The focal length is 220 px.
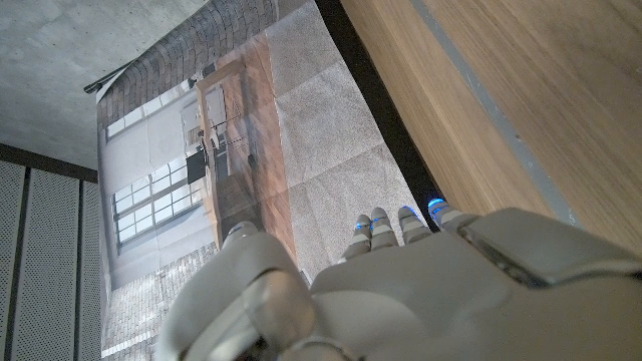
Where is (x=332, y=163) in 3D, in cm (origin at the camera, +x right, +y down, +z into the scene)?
(2.3, -5.7, 49.4)

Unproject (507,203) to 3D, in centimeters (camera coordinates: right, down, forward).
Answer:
(21.8, 1.2, 26.2)

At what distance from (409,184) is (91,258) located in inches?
61.65

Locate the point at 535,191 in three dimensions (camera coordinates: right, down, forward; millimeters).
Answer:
(204, -1, 213)

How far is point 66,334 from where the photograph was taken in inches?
38.62

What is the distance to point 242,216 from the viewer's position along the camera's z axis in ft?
1.712

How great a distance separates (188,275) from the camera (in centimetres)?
52.0

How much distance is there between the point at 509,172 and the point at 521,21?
0.133m

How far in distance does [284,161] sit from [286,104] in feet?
0.475

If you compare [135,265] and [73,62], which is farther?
[73,62]

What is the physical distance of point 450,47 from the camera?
0.254 metres

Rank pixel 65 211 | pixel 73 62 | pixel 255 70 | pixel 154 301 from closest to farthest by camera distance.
pixel 154 301
pixel 255 70
pixel 73 62
pixel 65 211

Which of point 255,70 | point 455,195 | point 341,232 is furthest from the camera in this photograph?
point 255,70

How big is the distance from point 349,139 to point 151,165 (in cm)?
57.1

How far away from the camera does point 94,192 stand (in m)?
1.254

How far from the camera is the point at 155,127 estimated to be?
0.677 metres

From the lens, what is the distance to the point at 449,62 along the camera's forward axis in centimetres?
26.5

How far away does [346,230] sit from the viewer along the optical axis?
450mm

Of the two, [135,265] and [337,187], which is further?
[135,265]

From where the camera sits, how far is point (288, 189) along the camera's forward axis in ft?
1.667

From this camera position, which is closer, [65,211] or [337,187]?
[337,187]

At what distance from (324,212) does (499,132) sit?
0.315 m

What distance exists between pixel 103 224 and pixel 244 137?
1.557 feet
